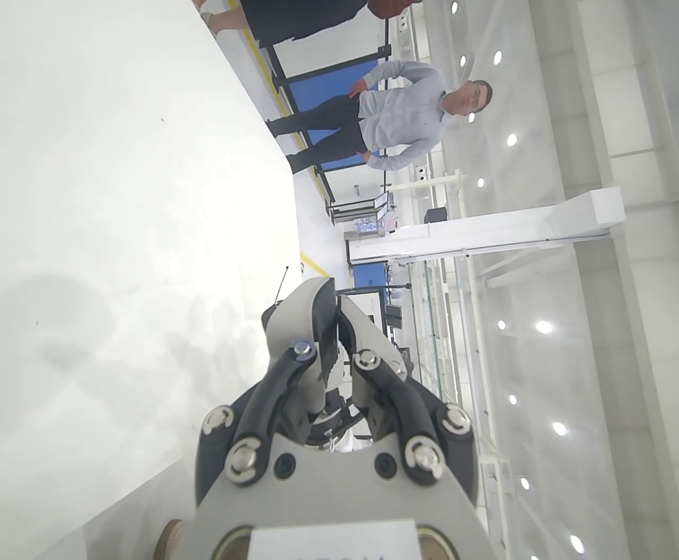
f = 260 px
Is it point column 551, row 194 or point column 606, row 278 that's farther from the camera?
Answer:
point column 551, row 194
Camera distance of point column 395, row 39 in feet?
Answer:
14.4 ft
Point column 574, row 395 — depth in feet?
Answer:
9.1 ft
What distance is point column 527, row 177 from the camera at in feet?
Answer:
10.2 ft
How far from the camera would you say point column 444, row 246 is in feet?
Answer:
10.3 ft
